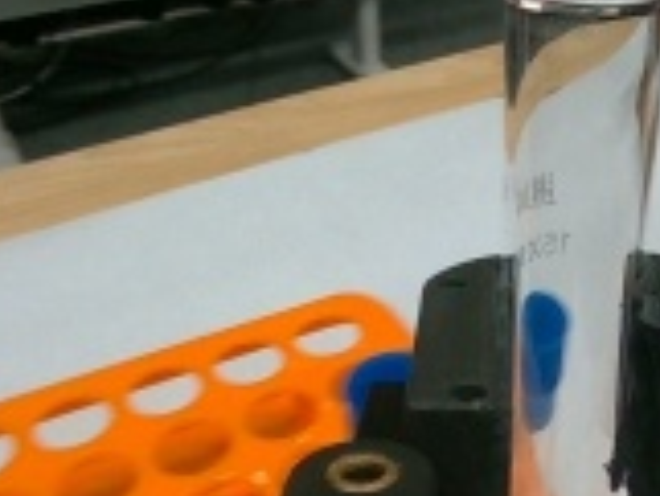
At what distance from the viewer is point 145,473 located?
21.2 centimetres

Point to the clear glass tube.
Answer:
(584, 280)

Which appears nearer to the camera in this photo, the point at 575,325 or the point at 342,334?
the point at 575,325

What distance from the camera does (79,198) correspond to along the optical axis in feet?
1.475

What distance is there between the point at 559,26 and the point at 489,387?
0.031 meters

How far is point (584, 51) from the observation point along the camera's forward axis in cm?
7.1

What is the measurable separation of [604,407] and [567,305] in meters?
0.012

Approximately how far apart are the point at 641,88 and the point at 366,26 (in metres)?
1.862

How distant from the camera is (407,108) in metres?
0.509

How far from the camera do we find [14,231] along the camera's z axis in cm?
42.8

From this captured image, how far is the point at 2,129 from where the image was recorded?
1.703 meters

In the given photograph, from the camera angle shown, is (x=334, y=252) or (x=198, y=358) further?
(x=334, y=252)

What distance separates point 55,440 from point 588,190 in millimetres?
204

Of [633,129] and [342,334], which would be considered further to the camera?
[342,334]

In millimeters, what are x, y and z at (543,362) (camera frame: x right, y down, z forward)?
(21, 11, 84)

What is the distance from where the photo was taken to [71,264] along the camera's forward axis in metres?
0.370

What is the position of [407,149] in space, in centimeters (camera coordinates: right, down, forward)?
(3.9, -4.6, 42.9)

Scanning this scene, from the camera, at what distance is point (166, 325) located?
0.334 metres
